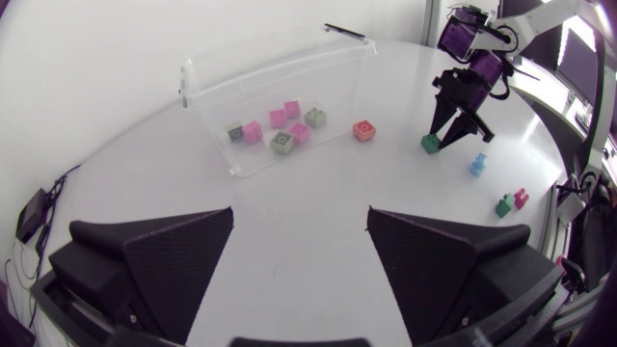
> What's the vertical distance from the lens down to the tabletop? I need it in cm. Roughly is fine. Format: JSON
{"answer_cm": 28}
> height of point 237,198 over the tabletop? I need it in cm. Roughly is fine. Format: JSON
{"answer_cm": 0}
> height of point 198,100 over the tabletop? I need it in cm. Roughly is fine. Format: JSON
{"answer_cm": 17}
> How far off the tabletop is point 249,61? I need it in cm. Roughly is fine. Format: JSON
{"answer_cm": 13}
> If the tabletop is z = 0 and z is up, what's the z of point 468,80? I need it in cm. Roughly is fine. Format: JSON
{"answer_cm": 15}
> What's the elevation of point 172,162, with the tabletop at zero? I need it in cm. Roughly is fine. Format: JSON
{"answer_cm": 0}
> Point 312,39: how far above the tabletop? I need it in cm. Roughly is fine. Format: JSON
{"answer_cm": 14}
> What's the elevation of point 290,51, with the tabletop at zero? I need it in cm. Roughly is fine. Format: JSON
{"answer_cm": 13}
